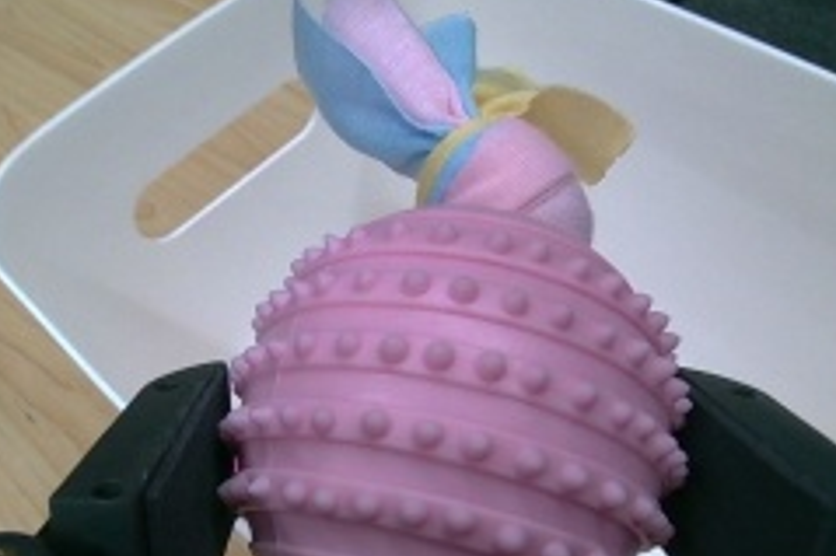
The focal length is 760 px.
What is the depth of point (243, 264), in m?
0.30
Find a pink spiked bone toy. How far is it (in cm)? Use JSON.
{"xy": [449, 428], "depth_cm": 7.4}
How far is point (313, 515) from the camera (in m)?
0.08
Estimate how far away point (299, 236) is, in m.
0.31
